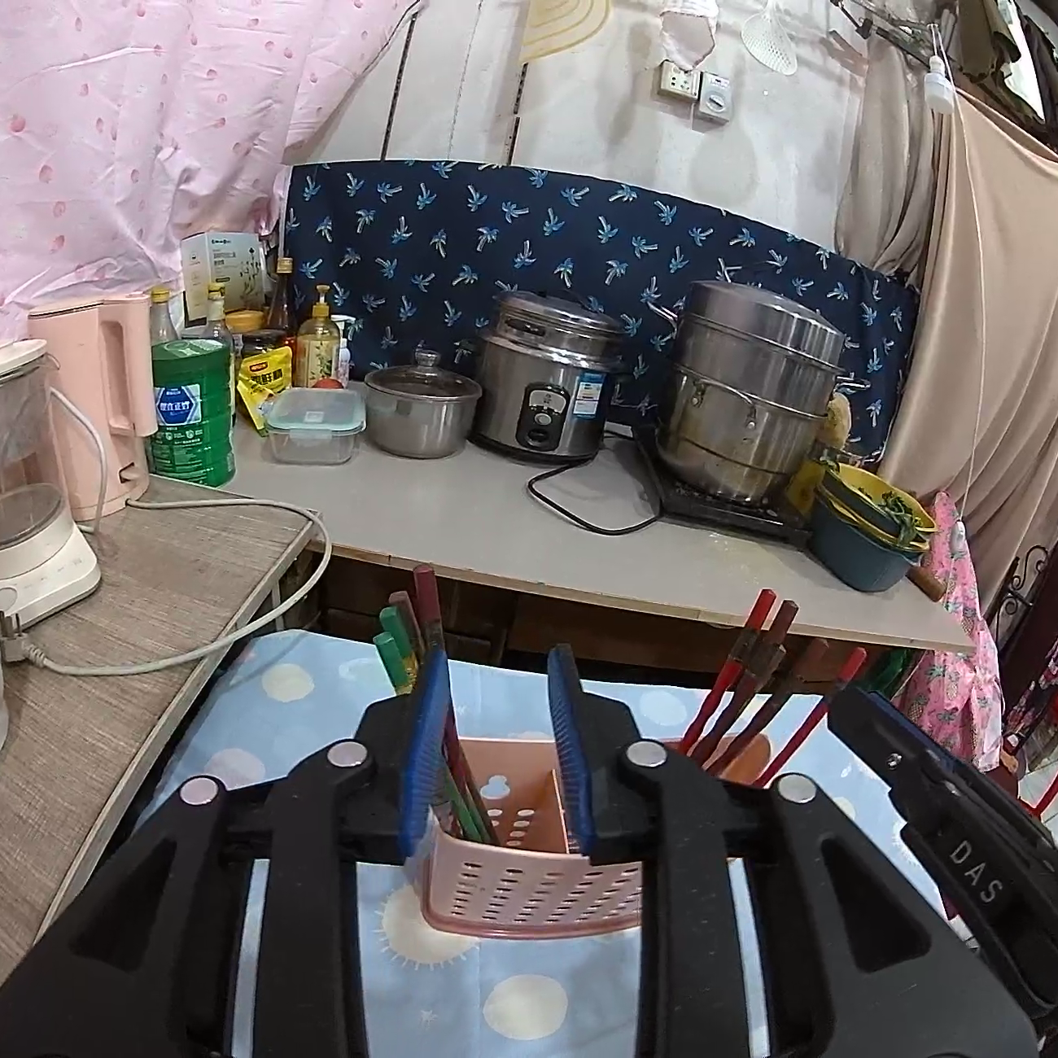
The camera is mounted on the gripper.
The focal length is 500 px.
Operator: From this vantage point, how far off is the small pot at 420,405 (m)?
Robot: about 0.723 m
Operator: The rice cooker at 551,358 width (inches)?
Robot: about 8.7 in
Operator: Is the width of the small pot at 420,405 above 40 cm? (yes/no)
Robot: no
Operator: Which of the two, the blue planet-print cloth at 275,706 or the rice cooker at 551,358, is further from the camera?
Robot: the rice cooker
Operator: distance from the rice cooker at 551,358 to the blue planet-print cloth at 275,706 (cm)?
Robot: about 60.2 cm
